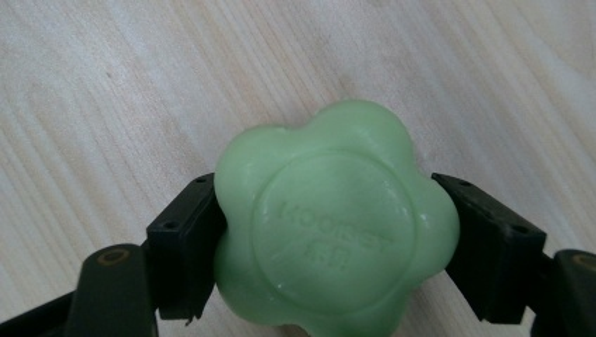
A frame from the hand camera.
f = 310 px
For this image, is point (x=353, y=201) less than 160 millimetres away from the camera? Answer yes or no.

Yes

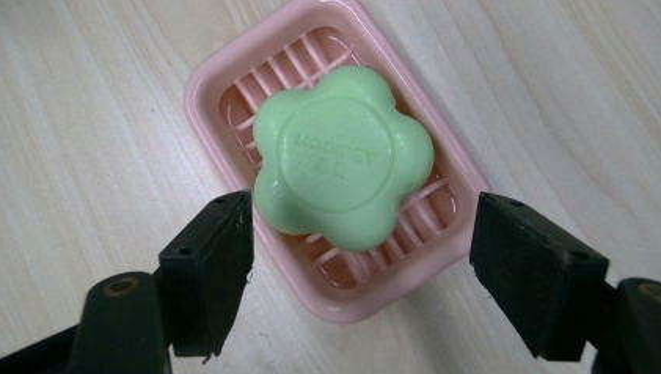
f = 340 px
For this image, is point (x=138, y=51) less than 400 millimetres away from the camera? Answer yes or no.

Yes

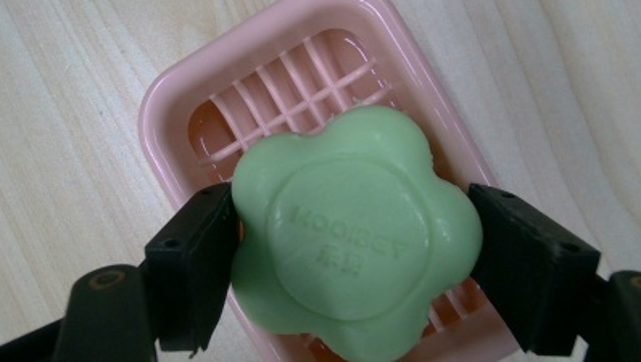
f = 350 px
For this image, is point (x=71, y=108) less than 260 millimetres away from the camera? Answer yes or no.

Yes

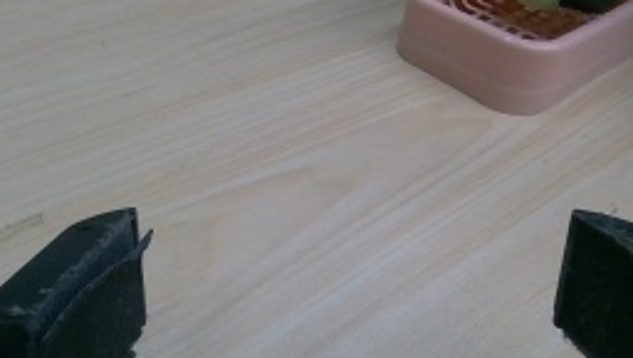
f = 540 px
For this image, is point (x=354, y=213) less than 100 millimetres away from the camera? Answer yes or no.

No

